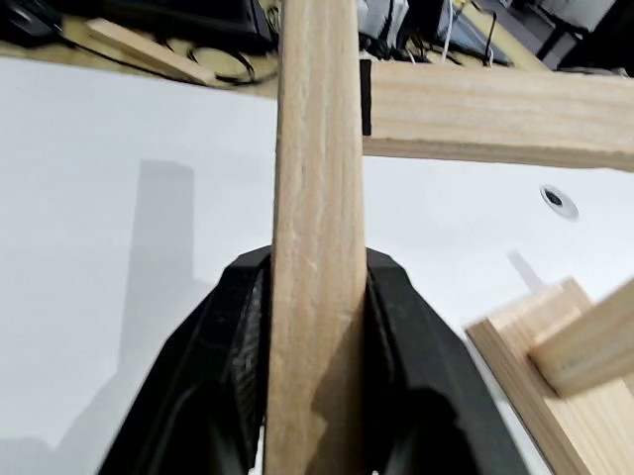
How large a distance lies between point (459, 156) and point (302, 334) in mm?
85

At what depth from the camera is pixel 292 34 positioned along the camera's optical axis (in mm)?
93

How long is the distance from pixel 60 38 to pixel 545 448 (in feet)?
1.899

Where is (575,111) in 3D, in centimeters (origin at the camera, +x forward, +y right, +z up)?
(10.9, 9.5, 4.9)

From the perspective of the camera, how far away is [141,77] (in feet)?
1.051

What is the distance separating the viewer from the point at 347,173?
0.081 meters

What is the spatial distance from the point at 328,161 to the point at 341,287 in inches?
1.38

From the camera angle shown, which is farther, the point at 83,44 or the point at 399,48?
the point at 399,48

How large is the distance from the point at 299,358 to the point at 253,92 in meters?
0.390

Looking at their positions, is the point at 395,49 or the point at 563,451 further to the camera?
the point at 395,49

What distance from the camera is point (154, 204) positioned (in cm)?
23.8

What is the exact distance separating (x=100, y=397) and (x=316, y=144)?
0.179 meters

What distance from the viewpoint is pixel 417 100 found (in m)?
0.105

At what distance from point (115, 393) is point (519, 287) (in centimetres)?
35.6

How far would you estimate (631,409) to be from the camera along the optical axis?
0.774 ft

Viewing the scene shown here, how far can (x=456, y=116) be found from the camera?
4.13 inches

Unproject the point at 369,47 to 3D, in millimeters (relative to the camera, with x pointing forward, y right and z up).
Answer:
(452, 81, 296)

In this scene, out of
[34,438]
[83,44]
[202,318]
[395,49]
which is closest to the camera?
[202,318]

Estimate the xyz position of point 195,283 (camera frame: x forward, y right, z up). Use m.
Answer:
(0.213, -0.085, -0.027)

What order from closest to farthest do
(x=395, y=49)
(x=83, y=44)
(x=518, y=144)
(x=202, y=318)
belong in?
(x=202, y=318), (x=518, y=144), (x=83, y=44), (x=395, y=49)

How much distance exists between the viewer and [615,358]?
0.179 metres

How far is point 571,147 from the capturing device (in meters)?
0.105

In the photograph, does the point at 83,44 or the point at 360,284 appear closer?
the point at 360,284
